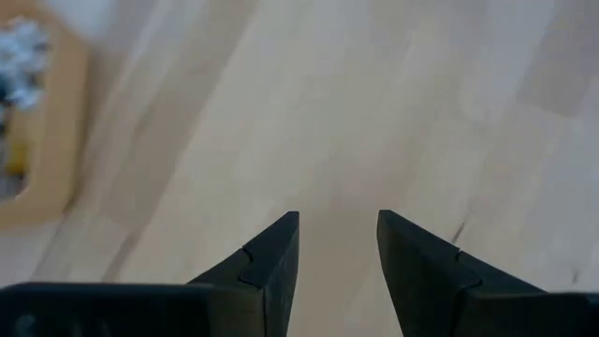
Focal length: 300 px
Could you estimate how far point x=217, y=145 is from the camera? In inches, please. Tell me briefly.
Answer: Close to 10.4 inches.
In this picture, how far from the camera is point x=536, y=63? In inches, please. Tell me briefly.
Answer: Its depth is about 10.0 inches.
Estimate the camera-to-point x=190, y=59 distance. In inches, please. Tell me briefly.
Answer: 10.9 inches.
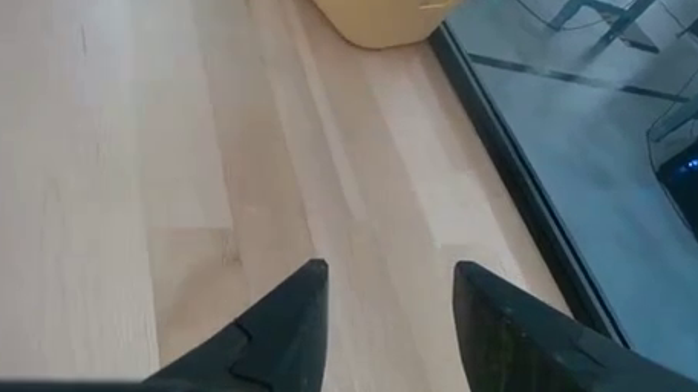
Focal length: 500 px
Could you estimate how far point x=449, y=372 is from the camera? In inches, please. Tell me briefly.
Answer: Close to 11.3 inches.
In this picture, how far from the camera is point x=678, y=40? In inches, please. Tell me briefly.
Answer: Its depth is about 148.5 inches.
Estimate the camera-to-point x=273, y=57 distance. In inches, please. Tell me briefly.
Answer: 15.2 inches.
